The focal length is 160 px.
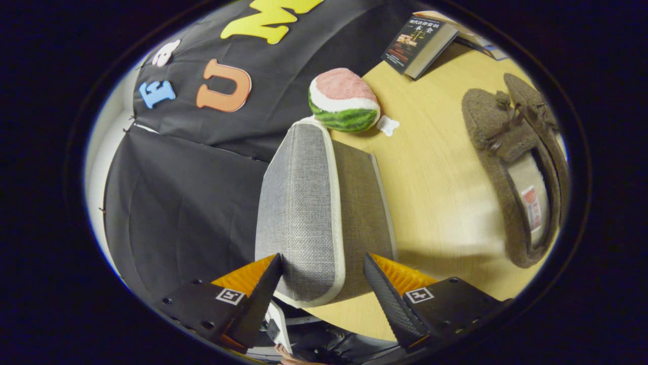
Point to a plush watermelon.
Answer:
[345,100]

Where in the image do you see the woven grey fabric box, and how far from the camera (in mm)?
[314, 212], 159 mm

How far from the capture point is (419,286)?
0.07 meters

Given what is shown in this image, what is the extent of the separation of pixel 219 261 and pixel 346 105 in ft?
3.66

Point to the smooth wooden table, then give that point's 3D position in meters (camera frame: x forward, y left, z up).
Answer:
[435,172], at (0.209, -0.162, 0.023)

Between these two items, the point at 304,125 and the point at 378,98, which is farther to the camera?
the point at 378,98

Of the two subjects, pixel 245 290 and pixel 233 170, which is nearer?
pixel 245 290

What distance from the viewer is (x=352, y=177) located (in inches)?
9.36

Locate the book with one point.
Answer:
[418, 43]

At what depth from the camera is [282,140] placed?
2.896 feet

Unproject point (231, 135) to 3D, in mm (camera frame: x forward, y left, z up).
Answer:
(791, 569, 335)

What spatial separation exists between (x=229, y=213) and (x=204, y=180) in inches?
11.04

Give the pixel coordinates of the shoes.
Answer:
[516, 167]

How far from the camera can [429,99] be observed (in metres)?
0.23

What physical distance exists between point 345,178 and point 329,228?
9.8 centimetres

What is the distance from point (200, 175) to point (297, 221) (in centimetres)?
95.8

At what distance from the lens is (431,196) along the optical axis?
0.679 feet

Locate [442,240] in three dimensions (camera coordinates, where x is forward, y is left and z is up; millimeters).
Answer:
(172, -157, -87)

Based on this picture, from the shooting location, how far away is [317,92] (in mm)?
333

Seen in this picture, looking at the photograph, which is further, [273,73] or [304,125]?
[273,73]

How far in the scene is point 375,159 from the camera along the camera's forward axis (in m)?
0.32

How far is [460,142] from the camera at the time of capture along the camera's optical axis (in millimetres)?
175
